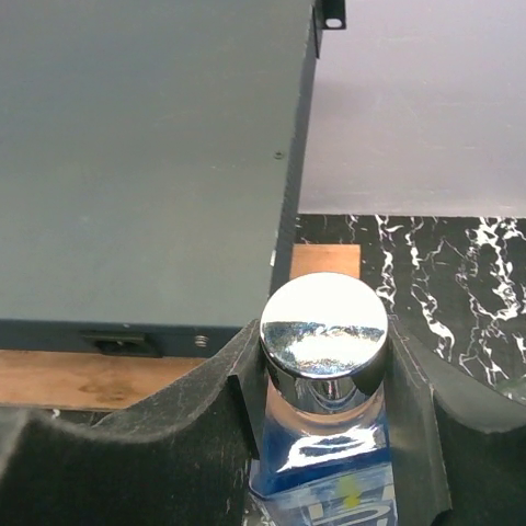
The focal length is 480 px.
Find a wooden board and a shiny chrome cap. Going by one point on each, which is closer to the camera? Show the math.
Wooden board: at (31, 378), depth ≈ 50.7 cm
Shiny chrome cap: at (324, 317), depth ≈ 12.3 cm
Depths: 12.3 < 50.7
Closer: shiny chrome cap
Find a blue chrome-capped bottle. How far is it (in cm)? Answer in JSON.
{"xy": [321, 482], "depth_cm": 14.1}
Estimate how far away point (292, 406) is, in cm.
12.9
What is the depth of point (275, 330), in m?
0.121
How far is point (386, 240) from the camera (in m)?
0.614
